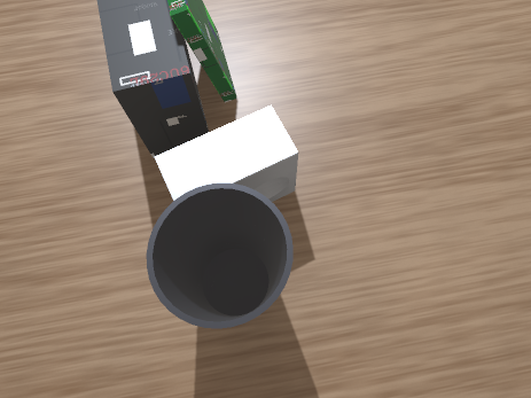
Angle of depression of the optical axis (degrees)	71
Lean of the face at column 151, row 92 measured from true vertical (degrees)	0
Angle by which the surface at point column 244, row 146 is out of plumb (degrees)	90
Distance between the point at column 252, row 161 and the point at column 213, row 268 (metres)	0.08
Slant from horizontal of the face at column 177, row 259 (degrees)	83
